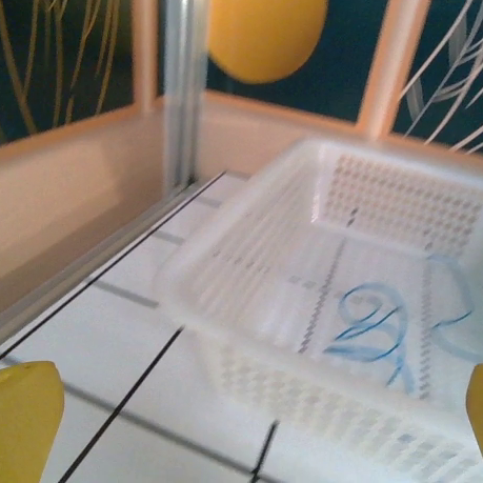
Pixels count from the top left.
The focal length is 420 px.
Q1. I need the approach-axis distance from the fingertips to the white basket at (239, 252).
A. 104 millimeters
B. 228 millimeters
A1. B

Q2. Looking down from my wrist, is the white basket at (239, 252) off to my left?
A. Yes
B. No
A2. A

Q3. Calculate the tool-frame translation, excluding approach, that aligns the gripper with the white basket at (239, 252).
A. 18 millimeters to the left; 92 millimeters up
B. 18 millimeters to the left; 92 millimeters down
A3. B

